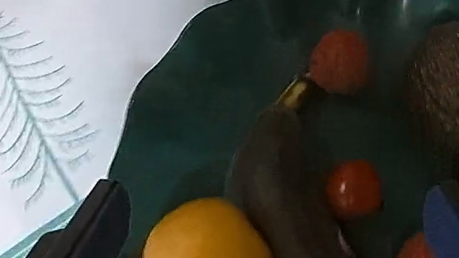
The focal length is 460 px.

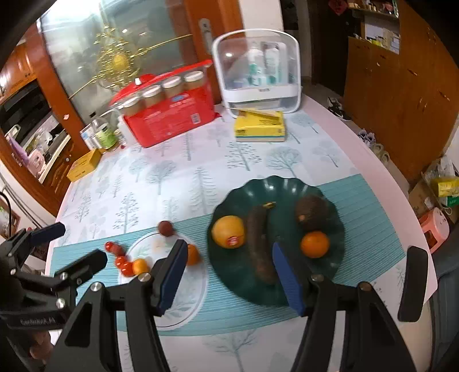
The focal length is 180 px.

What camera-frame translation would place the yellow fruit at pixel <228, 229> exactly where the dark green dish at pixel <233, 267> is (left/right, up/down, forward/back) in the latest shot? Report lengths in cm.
1 cm to the right, 6 cm down, 0 cm forward
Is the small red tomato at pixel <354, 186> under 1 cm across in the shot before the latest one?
No
